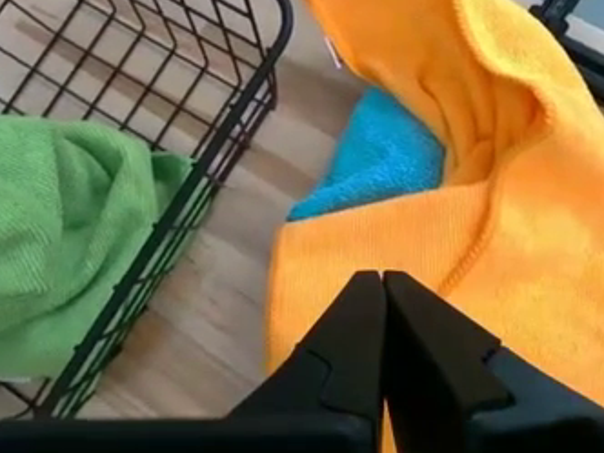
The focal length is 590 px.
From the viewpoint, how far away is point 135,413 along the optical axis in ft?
1.177

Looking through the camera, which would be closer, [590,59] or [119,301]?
[119,301]

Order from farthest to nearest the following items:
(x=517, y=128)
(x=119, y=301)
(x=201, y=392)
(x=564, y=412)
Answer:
(x=201, y=392), (x=517, y=128), (x=119, y=301), (x=564, y=412)

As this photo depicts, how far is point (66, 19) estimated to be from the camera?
1.301ft

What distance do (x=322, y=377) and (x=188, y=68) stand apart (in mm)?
345

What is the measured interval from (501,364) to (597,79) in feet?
1.027

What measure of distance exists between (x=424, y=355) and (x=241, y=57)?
0.331m

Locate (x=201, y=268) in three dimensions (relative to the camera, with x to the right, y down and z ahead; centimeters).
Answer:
(-6.1, 2.5, 36.4)

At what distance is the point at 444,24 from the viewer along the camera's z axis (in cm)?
31.7

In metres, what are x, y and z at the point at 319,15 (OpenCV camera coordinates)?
(0.010, -0.123, 0.337)

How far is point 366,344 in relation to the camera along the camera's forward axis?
7.5 centimetres

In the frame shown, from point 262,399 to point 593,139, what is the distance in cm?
28.0

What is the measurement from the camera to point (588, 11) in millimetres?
1226

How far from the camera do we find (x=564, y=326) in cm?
30.2

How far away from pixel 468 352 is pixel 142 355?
31.8 cm

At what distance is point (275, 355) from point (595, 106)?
217 millimetres

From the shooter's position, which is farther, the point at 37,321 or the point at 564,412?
the point at 37,321

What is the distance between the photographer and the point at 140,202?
32.7 cm

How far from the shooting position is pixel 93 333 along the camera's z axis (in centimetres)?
25.7

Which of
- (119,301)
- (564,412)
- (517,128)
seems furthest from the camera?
(517,128)

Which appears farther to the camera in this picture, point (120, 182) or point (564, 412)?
point (120, 182)

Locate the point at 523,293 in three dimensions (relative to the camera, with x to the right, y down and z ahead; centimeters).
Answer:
(11.6, 3.5, 30.5)

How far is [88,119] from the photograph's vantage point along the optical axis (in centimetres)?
38.5
